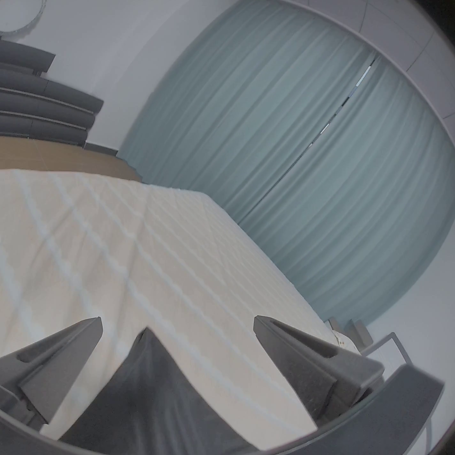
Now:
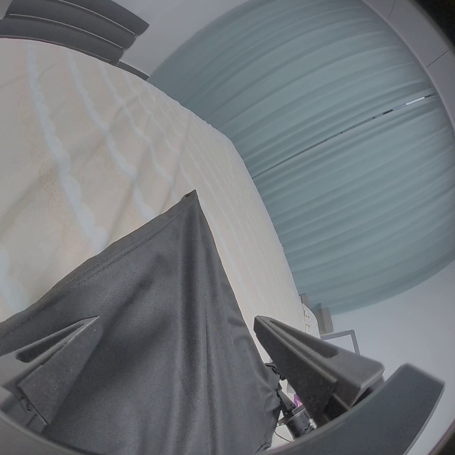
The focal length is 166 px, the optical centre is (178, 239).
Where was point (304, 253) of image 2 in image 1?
[318, 278]
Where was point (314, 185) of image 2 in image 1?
[304, 206]
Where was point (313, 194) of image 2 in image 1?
[307, 216]
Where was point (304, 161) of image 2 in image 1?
[286, 187]
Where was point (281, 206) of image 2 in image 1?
[279, 240]
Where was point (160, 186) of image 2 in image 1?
[97, 346]
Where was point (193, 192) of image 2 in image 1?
[149, 325]
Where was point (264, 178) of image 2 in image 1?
[252, 217]
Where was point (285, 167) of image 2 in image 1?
[270, 199]
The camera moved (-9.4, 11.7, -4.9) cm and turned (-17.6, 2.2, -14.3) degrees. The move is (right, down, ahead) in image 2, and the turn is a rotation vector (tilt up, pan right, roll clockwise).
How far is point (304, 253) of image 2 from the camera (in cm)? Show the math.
Match in image 1: (318, 278)
Lens distortion: too large to triangulate
Depth by eye ≈ 131.3 cm
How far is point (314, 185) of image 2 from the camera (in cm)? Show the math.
Match in image 1: (304, 206)
Lens distortion: too large to triangulate
Depth by eye ≈ 109.5 cm
